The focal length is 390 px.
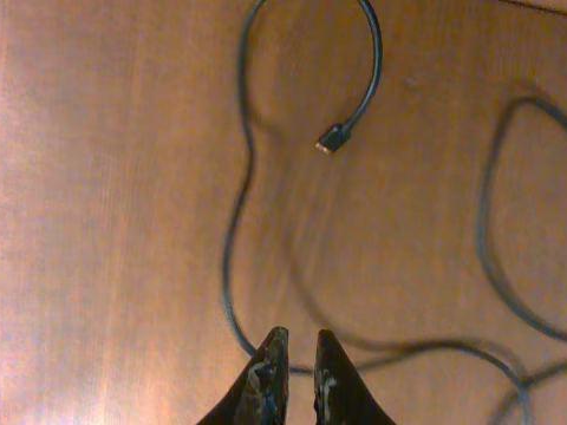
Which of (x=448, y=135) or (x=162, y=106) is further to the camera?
(x=448, y=135)

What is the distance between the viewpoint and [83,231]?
11.19 inches

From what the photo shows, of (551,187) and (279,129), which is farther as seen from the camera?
(551,187)

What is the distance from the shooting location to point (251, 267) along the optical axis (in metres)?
0.299

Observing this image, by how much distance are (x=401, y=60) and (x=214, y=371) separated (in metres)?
0.287

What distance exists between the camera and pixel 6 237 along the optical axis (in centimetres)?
27.9

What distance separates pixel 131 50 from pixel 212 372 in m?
0.247

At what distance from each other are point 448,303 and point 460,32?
0.229 meters

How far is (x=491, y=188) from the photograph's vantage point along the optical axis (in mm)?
319

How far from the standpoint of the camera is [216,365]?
29.9cm

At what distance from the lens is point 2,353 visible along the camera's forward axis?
0.928 ft

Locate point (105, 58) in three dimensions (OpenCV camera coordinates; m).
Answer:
(-0.126, -0.110, 0.280)

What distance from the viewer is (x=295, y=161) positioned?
0.979 feet

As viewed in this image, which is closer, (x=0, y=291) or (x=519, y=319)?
(x=0, y=291)

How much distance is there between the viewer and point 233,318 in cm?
29.9

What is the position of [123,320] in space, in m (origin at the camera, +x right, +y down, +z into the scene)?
(-0.117, 0.080, 0.290)

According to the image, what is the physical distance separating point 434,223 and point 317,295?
0.115 m
